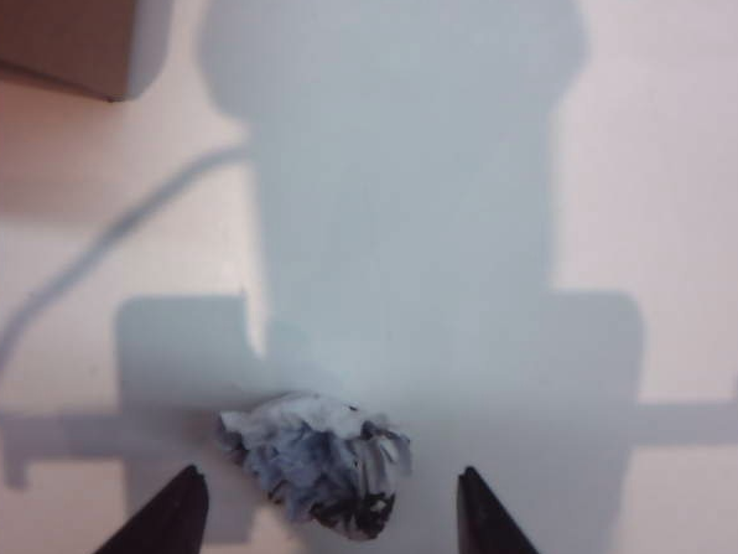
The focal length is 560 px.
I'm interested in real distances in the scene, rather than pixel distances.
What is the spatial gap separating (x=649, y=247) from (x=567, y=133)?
0.113 ft

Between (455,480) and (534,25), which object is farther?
(455,480)

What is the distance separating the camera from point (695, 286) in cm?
13.7

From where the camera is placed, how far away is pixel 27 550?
146 mm

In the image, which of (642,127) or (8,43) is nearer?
(8,43)

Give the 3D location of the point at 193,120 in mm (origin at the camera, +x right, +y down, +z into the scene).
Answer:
(-39, -35, 127)

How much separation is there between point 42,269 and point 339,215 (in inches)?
2.72

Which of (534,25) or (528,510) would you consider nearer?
(534,25)

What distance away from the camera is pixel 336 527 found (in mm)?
82

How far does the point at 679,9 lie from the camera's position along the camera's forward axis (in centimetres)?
12.4

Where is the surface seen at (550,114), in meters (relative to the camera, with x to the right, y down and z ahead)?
(0.042, -0.037, 0.128)

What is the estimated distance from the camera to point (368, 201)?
131mm

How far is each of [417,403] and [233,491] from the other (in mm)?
51

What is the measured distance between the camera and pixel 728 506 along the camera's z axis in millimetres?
149

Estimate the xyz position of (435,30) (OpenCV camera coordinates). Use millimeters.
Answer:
(15, -55, 124)

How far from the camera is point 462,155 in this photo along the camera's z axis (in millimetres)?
129

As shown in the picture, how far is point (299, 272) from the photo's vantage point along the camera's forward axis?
134 millimetres

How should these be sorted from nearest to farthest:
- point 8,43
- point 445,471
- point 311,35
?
point 8,43
point 311,35
point 445,471

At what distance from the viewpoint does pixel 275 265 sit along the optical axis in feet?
0.438

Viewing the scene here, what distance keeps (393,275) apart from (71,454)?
0.090m

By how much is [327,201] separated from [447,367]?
0.050 meters

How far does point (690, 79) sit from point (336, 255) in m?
0.091

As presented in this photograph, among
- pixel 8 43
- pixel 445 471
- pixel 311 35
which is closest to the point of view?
pixel 8 43
